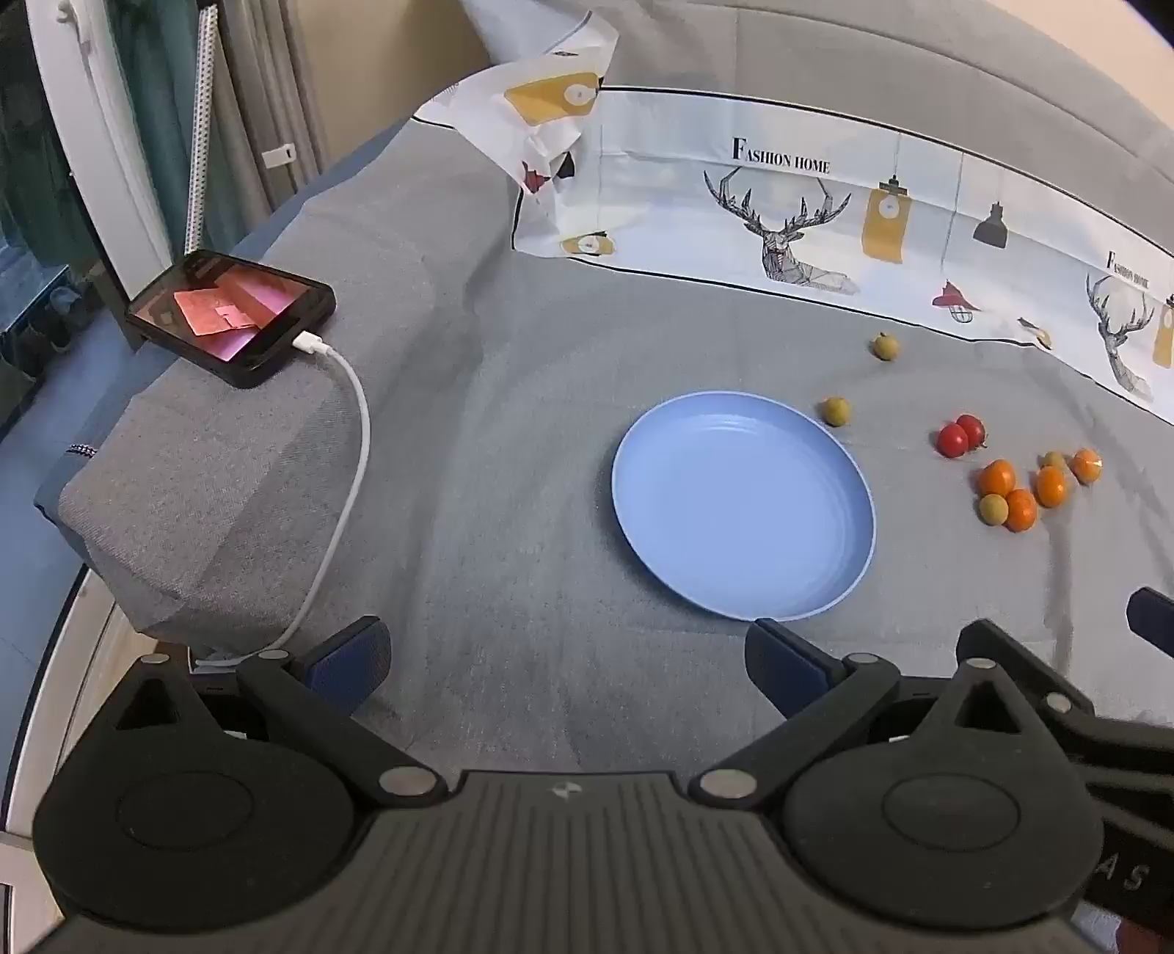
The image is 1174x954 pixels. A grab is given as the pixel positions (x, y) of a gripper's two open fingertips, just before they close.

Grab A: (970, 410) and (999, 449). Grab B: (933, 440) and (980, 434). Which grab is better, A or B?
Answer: B

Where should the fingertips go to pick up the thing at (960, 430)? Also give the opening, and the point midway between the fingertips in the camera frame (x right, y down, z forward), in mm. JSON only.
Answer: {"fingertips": [[943, 418], [974, 460]], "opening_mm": 52, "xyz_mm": [363, -49, 419]}

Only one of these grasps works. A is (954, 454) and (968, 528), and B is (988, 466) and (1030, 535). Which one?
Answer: B

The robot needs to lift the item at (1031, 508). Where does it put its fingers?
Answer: [[975, 465], [1035, 537]]

